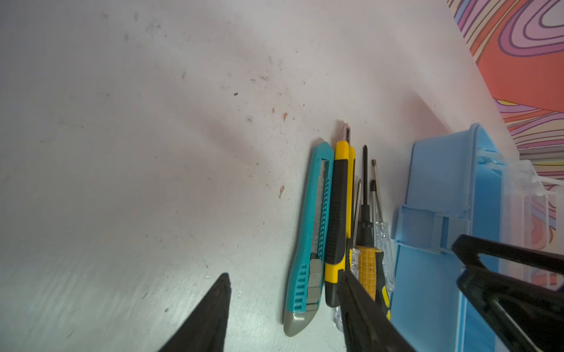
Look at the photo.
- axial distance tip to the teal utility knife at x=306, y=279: 5 centimeters
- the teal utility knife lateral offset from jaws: Right by 2 centimeters
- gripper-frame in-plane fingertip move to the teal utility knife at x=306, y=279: Right by 2 centimeters, down by 7 centimeters
